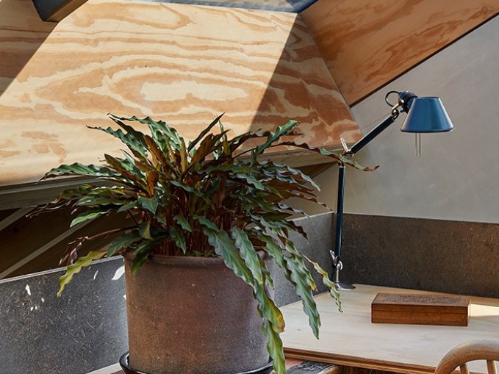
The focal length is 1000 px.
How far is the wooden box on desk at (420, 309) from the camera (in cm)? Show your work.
Endpoints: (370, 307), (468, 310)
True span ~ 23.8 cm
Span in pixels = sqrt((468 - 370)**2 + (310 - 307)**2) = 98 px
Depth = focal length * true span / span in pixels = 1000 * 23.8 / 98 = 242.9 cm
